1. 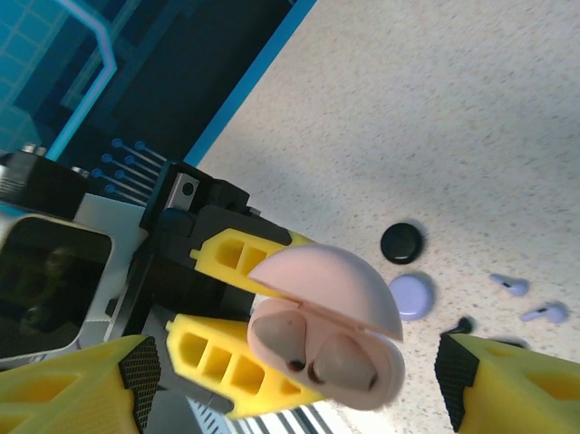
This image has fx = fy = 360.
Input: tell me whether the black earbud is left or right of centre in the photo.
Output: right
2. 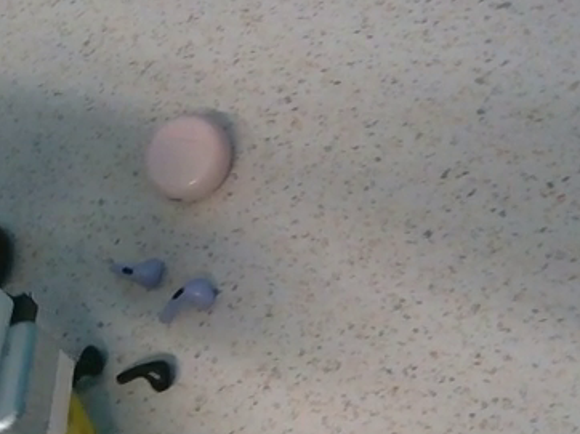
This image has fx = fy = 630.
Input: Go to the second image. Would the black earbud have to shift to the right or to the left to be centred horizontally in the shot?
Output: right
